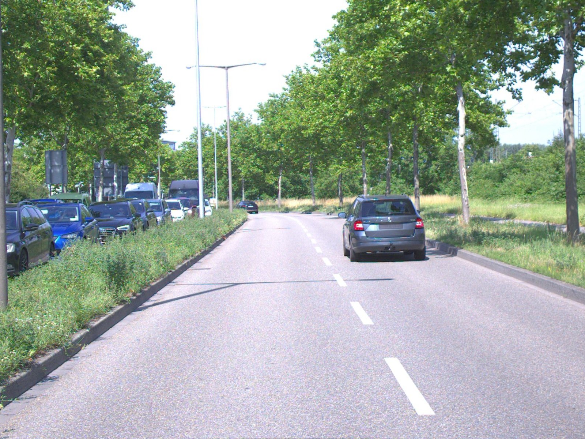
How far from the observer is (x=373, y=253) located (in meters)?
26.8

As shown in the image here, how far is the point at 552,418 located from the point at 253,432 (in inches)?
79.8

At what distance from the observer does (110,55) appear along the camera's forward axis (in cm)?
5545

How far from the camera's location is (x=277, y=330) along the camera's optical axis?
1357 centimetres

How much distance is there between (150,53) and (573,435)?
216 feet

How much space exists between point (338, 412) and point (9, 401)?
2397 millimetres

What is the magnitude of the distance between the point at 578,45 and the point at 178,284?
34.3 ft

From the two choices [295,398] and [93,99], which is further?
[93,99]

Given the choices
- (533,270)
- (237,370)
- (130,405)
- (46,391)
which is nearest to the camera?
(130,405)

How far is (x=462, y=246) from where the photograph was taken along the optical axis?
29.7 m

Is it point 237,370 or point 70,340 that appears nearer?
point 237,370

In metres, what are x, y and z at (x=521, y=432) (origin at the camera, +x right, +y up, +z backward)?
(1.43, -1.33, -7.85)

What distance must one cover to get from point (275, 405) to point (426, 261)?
17.1 m

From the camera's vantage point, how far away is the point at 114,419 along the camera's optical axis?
27.9 feet

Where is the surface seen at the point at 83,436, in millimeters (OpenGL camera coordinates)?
(-1315, -1353, -7870)

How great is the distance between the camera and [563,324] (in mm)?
13838

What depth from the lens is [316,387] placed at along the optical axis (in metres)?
9.68

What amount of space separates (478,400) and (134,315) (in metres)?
7.56

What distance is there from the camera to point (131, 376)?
1044 cm

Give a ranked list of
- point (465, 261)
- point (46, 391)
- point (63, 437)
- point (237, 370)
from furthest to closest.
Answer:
1. point (465, 261)
2. point (237, 370)
3. point (46, 391)
4. point (63, 437)

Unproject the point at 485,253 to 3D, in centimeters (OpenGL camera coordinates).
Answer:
(401, -71, -2604)

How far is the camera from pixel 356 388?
9.65 m

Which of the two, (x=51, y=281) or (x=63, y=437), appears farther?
(x=51, y=281)
